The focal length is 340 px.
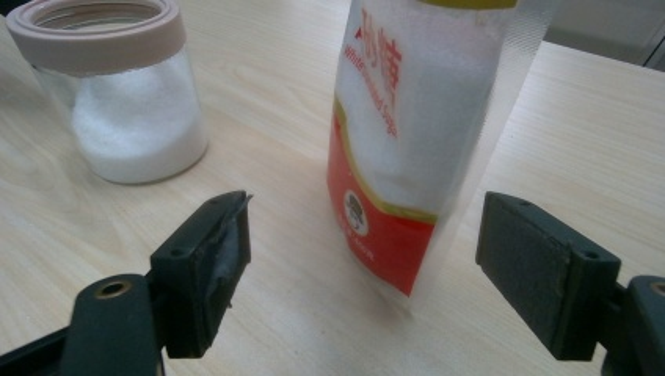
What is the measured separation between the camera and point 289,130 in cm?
26.9

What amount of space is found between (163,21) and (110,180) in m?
0.109

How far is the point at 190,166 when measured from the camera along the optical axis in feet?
0.766

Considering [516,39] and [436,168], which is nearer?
[516,39]

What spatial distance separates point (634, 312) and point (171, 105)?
21.6 centimetres

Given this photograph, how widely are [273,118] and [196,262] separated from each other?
0.229m

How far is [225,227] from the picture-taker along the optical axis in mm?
79

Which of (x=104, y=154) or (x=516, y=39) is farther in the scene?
(x=104, y=154)

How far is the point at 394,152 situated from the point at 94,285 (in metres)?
0.092

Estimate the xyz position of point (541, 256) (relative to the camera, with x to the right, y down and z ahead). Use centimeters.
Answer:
(4.6, 1.5, 7.4)

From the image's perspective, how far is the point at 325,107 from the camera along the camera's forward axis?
297mm

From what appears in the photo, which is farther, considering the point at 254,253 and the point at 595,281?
the point at 254,253

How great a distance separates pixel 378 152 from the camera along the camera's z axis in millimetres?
128

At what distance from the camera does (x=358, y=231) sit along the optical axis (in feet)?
0.529

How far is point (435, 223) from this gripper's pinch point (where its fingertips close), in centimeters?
3.3

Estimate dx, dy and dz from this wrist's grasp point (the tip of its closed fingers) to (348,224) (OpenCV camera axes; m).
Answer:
(0.000, 0.012, 0.057)

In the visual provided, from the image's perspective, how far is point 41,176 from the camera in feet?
0.728

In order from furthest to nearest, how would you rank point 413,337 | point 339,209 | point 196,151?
1. point 196,151
2. point 339,209
3. point 413,337

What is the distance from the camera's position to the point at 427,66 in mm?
95

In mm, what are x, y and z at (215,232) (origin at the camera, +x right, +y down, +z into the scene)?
(-26, 10, 76)

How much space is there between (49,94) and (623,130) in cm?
41.8

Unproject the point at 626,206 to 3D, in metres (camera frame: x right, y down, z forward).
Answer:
(0.196, 0.012, 0.225)

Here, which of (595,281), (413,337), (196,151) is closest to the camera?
(595,281)

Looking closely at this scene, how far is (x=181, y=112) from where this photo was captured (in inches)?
8.19

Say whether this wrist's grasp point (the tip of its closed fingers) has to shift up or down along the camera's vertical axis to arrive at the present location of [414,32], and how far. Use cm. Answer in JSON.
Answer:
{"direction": "up", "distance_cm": 5.0}

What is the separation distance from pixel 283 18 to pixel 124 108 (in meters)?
0.332

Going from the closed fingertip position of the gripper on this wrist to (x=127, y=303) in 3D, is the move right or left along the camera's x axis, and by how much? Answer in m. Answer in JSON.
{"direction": "left", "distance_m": 0.044}
